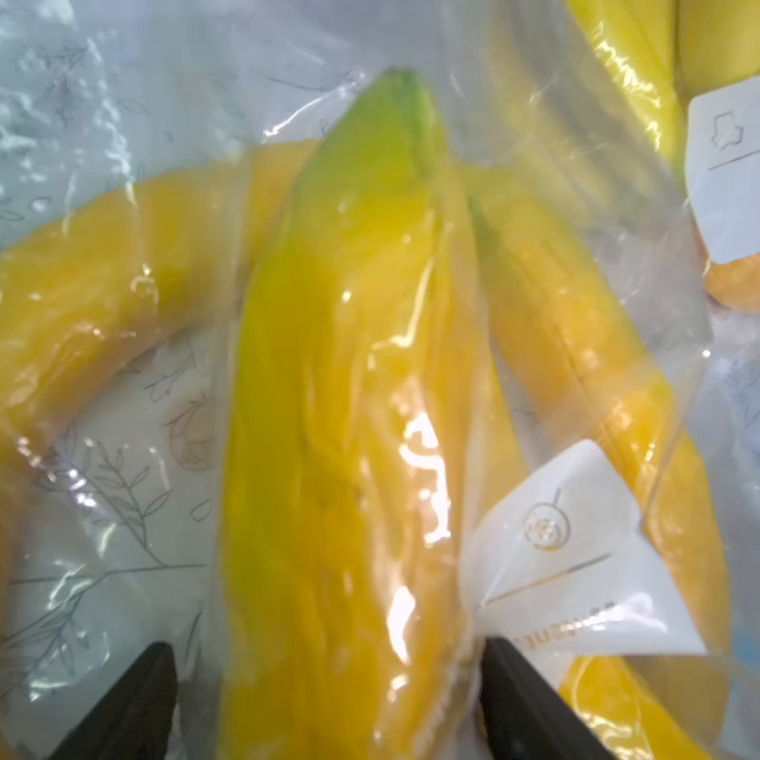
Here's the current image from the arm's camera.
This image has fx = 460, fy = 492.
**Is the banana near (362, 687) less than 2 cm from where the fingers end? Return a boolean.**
false

